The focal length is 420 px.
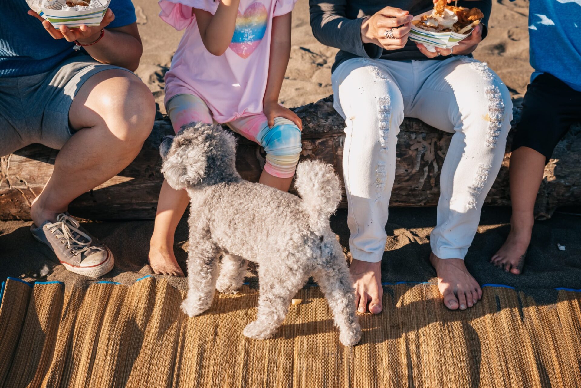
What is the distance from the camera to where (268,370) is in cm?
221

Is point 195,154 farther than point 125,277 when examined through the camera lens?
No

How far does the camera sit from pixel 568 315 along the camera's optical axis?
96.3 inches

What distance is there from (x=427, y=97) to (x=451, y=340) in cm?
150

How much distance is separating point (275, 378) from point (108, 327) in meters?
1.01

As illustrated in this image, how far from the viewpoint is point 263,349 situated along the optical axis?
230cm

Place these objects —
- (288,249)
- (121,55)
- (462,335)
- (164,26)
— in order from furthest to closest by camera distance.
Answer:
(164,26)
(121,55)
(462,335)
(288,249)

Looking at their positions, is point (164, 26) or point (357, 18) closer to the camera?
point (357, 18)

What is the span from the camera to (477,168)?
2455 millimetres

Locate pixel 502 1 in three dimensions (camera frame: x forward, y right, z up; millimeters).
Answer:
(6062, 3072, 2800)

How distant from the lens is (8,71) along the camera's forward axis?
255cm

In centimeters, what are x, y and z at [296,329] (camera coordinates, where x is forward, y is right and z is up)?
(241, 4, -78)

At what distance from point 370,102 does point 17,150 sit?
8.01 feet

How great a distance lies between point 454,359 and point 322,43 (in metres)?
2.15

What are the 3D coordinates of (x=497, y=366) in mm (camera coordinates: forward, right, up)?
(2229, 1102, -923)

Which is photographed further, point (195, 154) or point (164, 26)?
point (164, 26)

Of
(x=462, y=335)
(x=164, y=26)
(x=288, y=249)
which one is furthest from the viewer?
(x=164, y=26)

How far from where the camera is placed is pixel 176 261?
2.74 m

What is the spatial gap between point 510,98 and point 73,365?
288 cm

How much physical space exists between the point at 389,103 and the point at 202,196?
118 centimetres

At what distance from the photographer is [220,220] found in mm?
2201

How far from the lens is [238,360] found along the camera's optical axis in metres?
2.25

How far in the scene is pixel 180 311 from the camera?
2502 millimetres
